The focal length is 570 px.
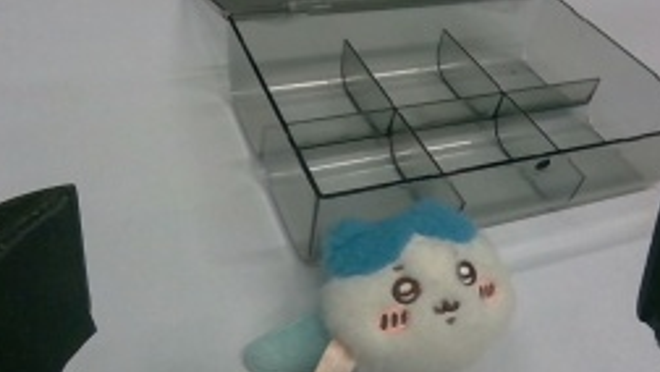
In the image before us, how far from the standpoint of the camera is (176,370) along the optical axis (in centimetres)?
18.5

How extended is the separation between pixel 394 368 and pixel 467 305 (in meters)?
0.030

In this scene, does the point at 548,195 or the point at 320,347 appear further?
the point at 548,195

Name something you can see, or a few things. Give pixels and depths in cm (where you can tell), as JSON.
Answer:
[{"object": "small white plush toy", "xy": [415, 307], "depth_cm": 17.5}, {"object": "clear grey compartment box", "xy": [449, 100]}]

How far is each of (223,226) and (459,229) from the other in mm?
95

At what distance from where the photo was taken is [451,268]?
7.14 inches

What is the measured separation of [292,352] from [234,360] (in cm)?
2.0

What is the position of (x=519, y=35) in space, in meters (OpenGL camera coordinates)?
(0.112, 0.089, -0.339)

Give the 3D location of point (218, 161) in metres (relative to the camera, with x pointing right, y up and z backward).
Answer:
(-0.051, 0.011, -0.256)

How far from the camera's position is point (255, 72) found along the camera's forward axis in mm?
231

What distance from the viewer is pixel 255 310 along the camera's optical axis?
20.4 cm

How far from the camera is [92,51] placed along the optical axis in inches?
12.05

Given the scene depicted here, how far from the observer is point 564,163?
225mm

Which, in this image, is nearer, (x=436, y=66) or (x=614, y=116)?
(x=614, y=116)

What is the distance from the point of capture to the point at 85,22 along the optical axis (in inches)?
12.78

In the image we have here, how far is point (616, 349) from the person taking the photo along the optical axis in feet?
0.696

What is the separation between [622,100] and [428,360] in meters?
0.186

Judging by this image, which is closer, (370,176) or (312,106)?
(370,176)
